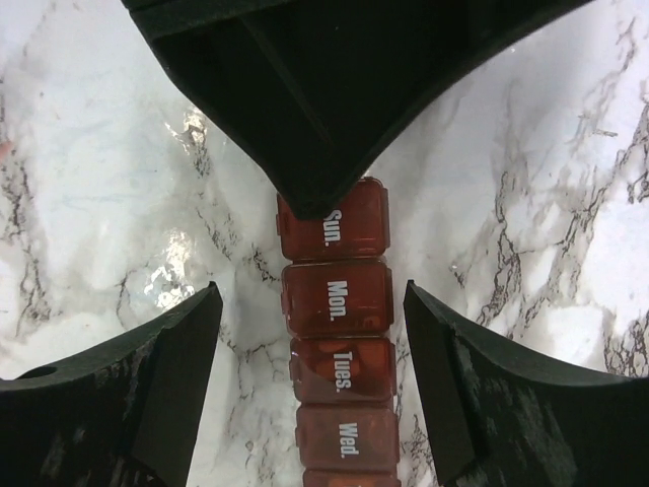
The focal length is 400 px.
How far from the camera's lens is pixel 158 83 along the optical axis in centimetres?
15.6

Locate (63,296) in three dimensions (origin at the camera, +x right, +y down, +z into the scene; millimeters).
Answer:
(-112, 22, 168)

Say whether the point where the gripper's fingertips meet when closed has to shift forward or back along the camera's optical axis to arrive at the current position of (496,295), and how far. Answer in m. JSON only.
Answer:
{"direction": "forward", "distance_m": 0.023}

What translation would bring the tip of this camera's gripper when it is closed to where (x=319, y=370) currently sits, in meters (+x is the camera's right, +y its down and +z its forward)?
(0.003, 0.027, 0.000)

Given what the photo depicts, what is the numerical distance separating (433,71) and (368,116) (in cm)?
2.1

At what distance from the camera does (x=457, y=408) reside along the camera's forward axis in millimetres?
89

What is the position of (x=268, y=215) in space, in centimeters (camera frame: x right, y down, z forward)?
(-2.4, -1.2, 16.5)

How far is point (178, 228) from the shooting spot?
0.164 metres

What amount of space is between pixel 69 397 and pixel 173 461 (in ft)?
0.169

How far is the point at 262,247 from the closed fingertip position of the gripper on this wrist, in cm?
3.3

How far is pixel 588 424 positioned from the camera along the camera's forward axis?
4.9cm

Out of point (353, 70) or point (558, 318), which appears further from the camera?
point (558, 318)

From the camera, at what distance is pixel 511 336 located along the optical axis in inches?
6.91

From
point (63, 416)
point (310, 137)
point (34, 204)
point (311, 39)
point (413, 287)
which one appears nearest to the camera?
point (63, 416)

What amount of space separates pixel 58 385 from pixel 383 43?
8.7cm

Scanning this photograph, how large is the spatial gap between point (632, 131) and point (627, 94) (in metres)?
0.015

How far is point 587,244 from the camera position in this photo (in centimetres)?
17.0

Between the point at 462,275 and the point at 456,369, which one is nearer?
the point at 456,369

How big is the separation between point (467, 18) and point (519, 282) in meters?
0.131

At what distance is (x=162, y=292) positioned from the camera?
16.8 cm

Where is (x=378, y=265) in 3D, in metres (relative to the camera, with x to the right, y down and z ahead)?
(0.018, 0.007, 0.143)

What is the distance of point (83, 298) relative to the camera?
0.551 ft

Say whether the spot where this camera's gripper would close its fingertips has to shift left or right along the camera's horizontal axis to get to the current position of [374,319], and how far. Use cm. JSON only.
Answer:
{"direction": "right", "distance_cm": 2.3}

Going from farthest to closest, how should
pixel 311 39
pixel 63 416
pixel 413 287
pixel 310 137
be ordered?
pixel 413 287 > pixel 310 137 > pixel 311 39 > pixel 63 416

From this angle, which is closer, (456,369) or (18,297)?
(456,369)

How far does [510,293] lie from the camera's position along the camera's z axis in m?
0.172

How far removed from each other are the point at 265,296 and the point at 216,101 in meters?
0.095
